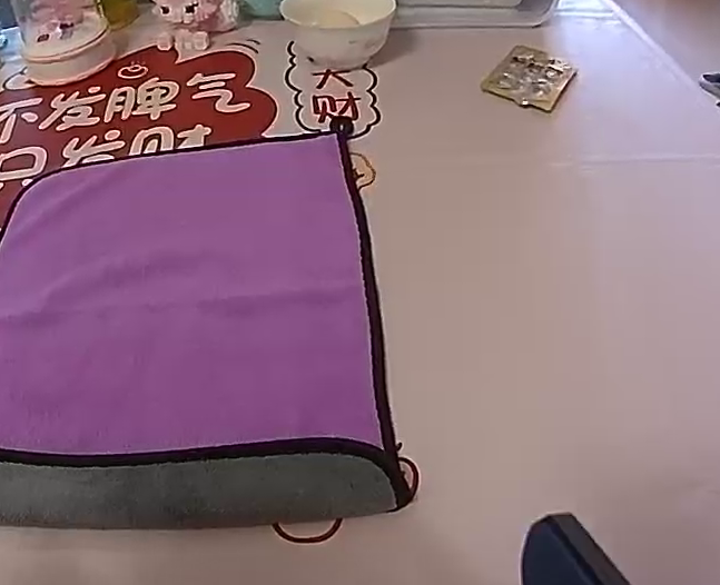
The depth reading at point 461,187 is 537 mm.
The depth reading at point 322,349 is 424 mm.
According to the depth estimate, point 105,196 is 526 mm from the camera.
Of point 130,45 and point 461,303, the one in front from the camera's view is point 461,303.
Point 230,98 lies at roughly 635 mm from the camera.
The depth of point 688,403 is 402 mm.
